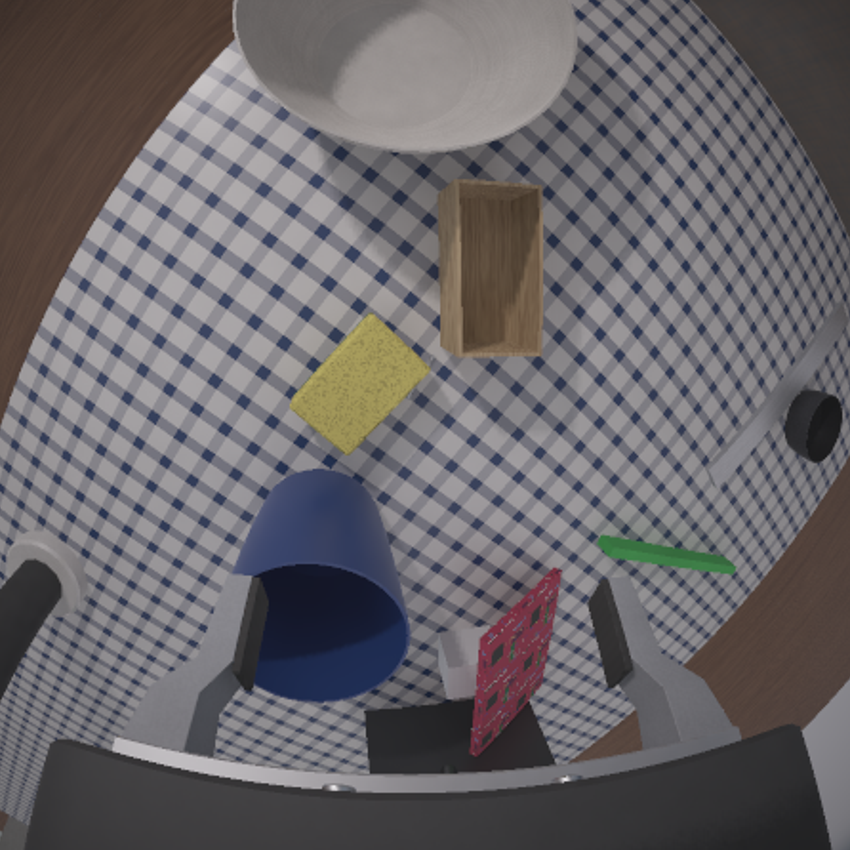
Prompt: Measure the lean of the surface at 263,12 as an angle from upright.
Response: 23°

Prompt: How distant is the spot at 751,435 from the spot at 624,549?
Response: 19.2 cm

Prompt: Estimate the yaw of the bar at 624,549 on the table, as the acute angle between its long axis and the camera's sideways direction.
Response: 17°

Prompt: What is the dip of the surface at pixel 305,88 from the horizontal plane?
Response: 58°

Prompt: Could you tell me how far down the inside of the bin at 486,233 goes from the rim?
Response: 5.2 cm

